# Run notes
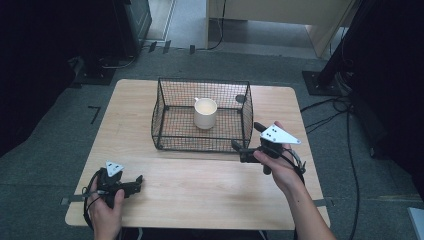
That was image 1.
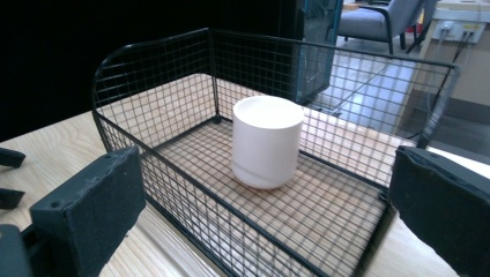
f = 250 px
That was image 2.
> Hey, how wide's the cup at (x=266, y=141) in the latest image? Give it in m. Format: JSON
{"estimate_m": 0.075}
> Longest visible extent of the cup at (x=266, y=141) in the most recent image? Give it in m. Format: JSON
{"estimate_m": 0.116}
